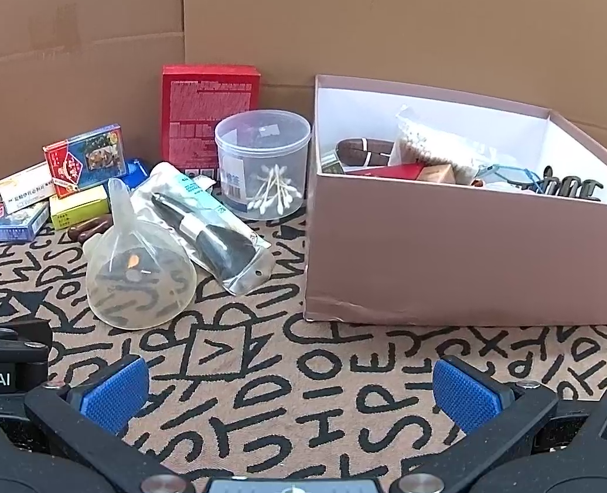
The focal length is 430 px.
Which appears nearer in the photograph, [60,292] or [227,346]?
[227,346]

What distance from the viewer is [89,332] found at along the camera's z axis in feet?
0.968

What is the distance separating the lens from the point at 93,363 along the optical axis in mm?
270

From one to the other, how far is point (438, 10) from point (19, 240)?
52.4 cm

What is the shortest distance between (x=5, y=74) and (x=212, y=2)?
292 millimetres

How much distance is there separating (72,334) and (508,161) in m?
0.449

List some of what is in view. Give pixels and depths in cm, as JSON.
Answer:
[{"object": "patterned mat", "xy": [281, 343], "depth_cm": 30.2}, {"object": "pink box", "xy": [475, 248], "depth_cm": 27.9}]

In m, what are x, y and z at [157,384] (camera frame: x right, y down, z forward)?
(-0.093, 0.088, 0.260)

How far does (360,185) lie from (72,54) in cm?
41.5

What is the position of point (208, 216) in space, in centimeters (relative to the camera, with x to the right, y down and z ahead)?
(-8.4, -2.7, 38.6)

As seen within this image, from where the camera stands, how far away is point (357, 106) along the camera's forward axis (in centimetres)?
48.1

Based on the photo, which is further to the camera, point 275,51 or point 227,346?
point 275,51

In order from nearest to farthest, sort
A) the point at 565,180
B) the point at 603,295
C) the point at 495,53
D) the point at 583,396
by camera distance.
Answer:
the point at 583,396
the point at 603,295
the point at 565,180
the point at 495,53

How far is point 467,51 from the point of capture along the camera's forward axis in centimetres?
44.7

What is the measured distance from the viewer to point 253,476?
0.697 feet

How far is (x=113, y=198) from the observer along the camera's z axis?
279 mm

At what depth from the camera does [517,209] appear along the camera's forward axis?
26.1 centimetres

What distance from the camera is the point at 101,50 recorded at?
44.6 cm
